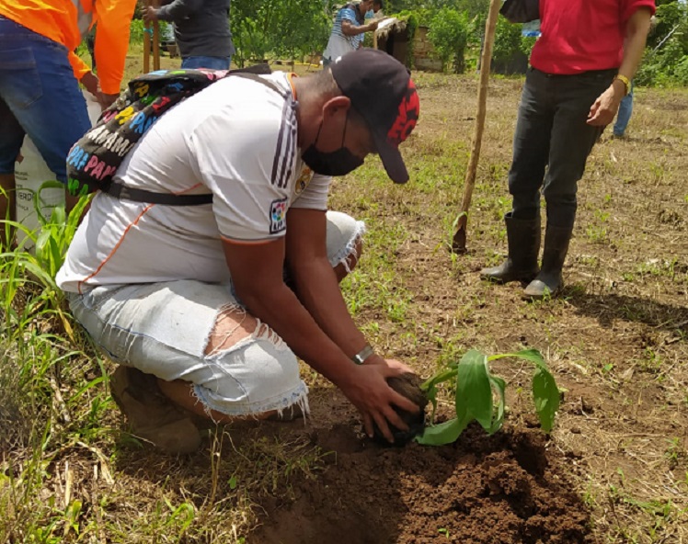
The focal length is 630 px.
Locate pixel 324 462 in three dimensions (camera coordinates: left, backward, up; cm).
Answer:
(6, -188, -57)

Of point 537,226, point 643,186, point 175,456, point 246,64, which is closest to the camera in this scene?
point 175,456

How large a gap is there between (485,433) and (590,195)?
340 cm

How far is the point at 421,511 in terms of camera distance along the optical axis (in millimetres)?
1713

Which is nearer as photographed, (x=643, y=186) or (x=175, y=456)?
(x=175, y=456)

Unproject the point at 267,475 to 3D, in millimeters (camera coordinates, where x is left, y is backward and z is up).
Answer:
(219, -1800, -580)

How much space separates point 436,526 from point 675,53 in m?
20.3

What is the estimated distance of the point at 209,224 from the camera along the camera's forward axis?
5.82 ft

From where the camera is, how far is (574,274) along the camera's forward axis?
11.1ft

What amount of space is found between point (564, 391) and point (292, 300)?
1204 mm

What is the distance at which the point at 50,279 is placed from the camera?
2.17m

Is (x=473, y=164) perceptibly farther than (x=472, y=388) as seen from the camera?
Yes

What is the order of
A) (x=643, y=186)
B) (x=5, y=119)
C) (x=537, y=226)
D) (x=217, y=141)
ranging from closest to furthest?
(x=217, y=141) → (x=5, y=119) → (x=537, y=226) → (x=643, y=186)

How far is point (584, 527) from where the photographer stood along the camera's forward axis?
1.71m

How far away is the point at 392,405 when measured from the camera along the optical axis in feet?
5.99

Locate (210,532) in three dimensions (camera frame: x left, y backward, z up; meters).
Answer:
(0.34, -1.61, -0.66)

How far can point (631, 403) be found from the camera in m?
2.29

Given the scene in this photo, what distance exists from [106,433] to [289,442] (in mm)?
550

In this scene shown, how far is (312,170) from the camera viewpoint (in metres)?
1.82

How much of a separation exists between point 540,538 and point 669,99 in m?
11.5

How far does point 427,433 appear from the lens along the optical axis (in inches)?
74.0

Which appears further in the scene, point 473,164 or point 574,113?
point 473,164

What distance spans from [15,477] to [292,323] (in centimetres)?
88
